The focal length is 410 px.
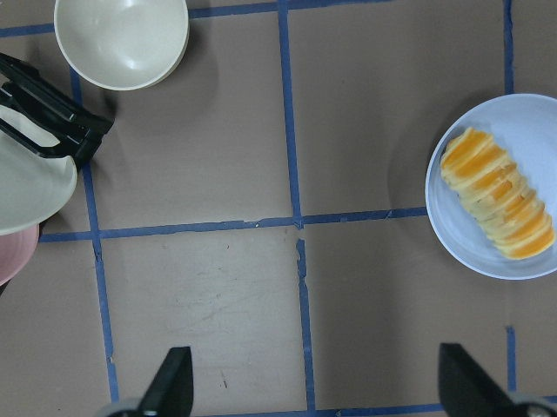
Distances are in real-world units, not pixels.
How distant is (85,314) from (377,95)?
0.432 meters

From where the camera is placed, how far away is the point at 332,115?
1.497 ft

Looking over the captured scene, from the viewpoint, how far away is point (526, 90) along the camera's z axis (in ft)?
1.469

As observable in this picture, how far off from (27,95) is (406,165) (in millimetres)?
412

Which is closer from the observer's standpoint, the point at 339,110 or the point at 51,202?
the point at 51,202

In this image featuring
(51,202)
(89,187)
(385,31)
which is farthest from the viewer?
(89,187)

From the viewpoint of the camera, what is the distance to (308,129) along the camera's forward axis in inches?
18.07

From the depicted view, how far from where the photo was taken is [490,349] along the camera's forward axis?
487mm

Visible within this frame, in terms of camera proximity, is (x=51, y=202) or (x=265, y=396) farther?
(x=265, y=396)

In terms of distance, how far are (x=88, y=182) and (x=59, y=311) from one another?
164mm

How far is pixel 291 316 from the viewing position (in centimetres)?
49.0

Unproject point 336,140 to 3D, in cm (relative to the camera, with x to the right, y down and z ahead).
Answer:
(5.7, -7.6, 46.0)

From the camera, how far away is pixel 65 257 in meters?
0.488

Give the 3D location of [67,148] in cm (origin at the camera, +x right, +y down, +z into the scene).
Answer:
(-23.5, -6.3, 43.7)

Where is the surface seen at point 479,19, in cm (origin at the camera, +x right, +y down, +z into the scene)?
(20.8, -20.3, 43.7)

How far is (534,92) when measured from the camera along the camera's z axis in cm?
44.7

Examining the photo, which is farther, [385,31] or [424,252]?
[424,252]

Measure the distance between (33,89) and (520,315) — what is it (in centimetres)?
58.4

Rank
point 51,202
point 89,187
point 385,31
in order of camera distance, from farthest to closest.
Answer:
point 89,187, point 385,31, point 51,202

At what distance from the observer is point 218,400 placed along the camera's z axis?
0.505 m

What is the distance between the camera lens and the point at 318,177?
0.467 meters

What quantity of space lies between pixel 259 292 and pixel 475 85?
13.36 inches

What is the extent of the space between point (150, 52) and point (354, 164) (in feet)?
0.846
